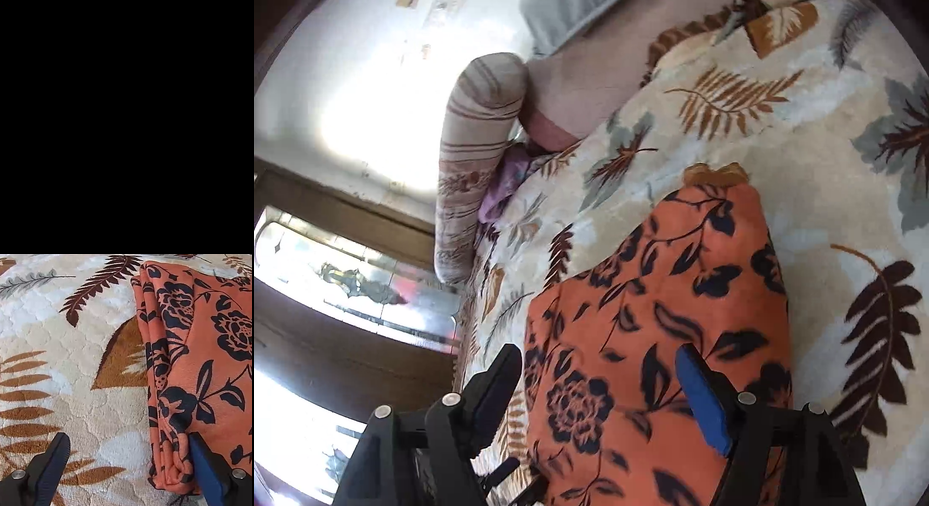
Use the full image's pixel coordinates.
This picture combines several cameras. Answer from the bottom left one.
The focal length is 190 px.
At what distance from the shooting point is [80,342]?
0.652ft

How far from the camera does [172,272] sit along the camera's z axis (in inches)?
7.25

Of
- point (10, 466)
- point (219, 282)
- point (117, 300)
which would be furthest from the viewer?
point (117, 300)

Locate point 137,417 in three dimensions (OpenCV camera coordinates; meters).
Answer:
(0.009, 0.031, 0.156)

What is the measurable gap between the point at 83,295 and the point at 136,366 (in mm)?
137

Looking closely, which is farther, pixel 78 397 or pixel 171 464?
pixel 78 397

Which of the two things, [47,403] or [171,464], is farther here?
[47,403]

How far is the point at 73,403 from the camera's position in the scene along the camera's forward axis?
6.30 inches

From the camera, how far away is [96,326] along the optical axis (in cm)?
21.3

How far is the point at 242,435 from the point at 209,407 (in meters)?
0.03

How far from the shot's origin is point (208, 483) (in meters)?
0.08

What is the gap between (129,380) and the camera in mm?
176

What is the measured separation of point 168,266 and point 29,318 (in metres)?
0.18

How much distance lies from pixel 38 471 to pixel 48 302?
0.23 metres

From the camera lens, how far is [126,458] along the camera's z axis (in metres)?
0.14

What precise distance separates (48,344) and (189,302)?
0.491ft

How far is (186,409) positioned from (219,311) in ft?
0.36

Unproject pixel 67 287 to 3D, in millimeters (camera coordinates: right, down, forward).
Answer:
(-86, -138, 256)

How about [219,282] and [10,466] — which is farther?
[219,282]

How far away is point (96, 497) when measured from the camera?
0.390 ft

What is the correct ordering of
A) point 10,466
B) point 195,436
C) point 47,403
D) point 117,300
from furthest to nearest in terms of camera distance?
point 117,300, point 47,403, point 10,466, point 195,436

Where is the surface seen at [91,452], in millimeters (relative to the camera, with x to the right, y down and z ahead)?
(-26, 55, 138)

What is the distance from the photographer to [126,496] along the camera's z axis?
0.395ft
